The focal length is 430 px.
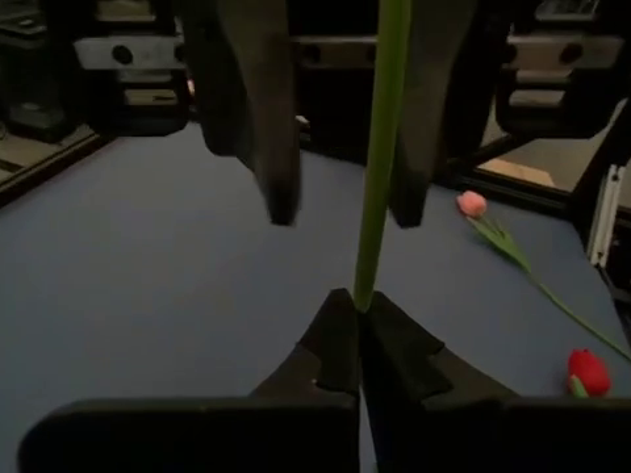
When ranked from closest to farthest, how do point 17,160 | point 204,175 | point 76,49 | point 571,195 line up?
point 76,49
point 204,175
point 571,195
point 17,160

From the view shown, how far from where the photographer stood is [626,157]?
59.9 centimetres

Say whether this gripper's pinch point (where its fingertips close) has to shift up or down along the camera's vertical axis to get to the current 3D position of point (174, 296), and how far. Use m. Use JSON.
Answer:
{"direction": "down", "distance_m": 0.038}

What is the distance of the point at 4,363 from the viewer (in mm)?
333

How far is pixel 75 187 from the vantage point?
532 mm

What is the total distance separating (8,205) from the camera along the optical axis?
485 millimetres

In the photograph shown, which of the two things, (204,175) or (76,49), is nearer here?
(76,49)

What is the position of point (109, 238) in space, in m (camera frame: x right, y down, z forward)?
(-0.225, 0.002, 0.469)

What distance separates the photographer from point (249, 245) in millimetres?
496

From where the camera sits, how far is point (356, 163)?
71.0 cm

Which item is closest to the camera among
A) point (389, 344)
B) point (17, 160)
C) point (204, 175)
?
point (389, 344)

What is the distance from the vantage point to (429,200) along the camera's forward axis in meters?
0.652

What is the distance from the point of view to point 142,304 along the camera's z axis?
40.3 cm

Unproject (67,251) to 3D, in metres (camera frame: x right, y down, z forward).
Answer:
(-0.256, 0.016, 0.442)

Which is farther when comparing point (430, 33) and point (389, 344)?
point (430, 33)

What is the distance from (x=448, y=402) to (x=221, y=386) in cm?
32.2

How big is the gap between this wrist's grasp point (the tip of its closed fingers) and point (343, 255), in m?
0.401

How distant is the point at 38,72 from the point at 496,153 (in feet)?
7.359

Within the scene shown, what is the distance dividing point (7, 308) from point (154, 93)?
0.330 meters

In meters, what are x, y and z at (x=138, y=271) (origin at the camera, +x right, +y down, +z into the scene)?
(-0.180, 0.036, 0.435)

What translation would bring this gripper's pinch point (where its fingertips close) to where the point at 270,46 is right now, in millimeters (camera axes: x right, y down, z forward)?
(-25, -72, 8)

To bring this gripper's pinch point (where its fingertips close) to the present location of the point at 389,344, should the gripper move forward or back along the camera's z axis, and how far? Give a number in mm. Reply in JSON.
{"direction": "back", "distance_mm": 33}

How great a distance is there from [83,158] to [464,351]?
0.545 m

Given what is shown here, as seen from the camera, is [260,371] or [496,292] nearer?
[260,371]

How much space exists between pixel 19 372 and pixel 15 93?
7.802 ft

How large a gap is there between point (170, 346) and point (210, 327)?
3.9 cm

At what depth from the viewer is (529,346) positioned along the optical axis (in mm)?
437
